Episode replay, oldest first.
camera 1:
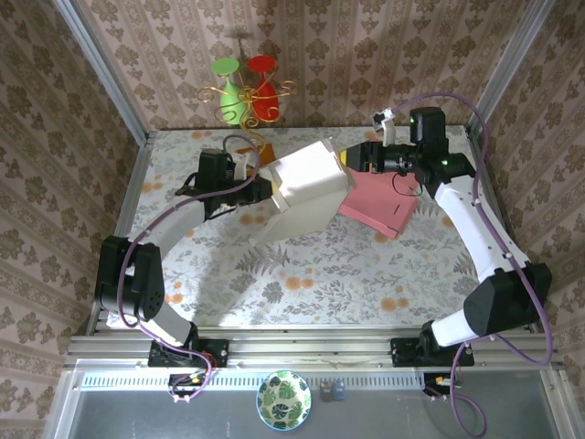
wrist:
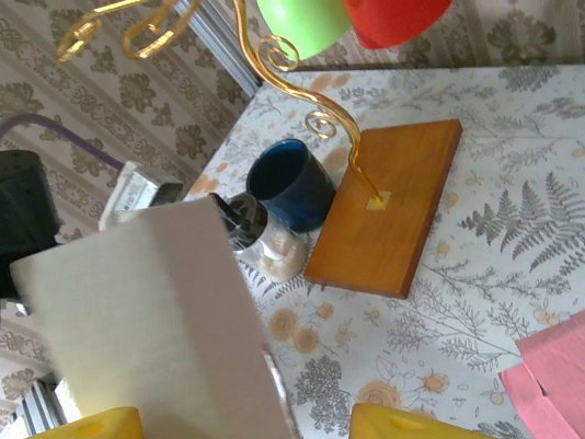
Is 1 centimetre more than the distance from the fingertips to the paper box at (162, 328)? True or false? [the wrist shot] false
